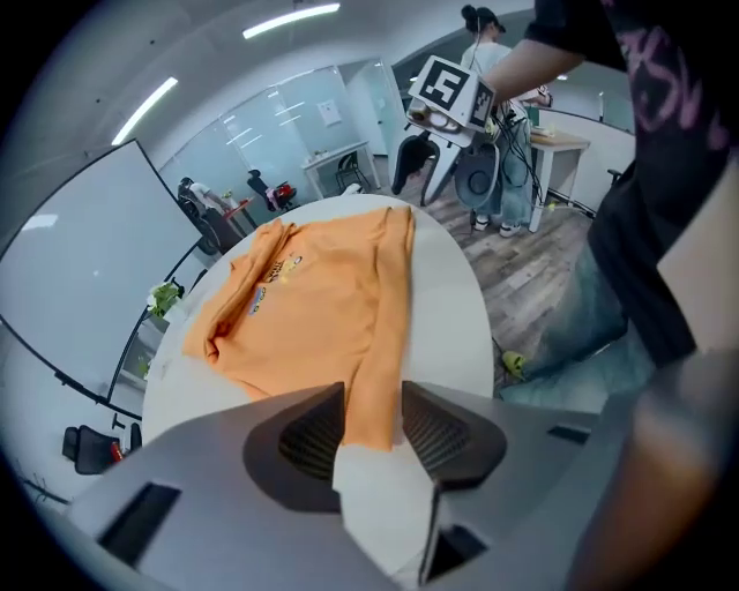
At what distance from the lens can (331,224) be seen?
361 mm

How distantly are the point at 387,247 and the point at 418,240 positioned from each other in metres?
0.056

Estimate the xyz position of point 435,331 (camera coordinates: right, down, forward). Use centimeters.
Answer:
(6.6, 3.4, 16.4)

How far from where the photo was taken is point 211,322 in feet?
0.788

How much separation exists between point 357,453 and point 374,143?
560.1 centimetres

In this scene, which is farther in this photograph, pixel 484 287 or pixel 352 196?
pixel 484 287

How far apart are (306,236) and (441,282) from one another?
1.061 ft

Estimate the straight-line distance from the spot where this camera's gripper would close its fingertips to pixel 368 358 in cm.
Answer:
4.9

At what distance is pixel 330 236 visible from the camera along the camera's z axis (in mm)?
326

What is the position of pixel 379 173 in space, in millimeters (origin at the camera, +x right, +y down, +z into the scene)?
(201, -2551, 3117)

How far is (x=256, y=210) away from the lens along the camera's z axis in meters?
2.955

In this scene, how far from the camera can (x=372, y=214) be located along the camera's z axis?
1.047ft

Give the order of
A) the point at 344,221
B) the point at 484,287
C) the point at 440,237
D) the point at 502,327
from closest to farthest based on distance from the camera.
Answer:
the point at 440,237 < the point at 344,221 < the point at 502,327 < the point at 484,287

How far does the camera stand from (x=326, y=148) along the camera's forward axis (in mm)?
2661

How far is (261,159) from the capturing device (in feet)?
7.832

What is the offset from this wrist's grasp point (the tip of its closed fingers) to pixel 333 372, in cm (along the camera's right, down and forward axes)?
(-4.4, 2.1, 5.3)

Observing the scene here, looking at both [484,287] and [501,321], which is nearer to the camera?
[501,321]

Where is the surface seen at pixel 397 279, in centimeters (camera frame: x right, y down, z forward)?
(3.3, -2.1, 20.2)

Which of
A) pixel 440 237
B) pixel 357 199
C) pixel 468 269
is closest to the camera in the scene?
pixel 468 269

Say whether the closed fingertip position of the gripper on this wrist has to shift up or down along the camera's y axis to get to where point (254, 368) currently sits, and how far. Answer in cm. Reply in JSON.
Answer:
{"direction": "down", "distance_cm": 3.8}

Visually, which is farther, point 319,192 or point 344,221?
point 319,192

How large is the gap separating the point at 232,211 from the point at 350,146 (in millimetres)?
2005

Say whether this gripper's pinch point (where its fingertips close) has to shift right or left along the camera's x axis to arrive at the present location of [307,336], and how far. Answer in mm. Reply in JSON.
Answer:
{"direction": "left", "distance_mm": 84}

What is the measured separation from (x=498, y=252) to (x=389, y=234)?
48.67 inches

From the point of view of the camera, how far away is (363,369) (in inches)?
6.02

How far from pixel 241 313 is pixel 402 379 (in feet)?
1.037

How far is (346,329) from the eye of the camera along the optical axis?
0.193 meters
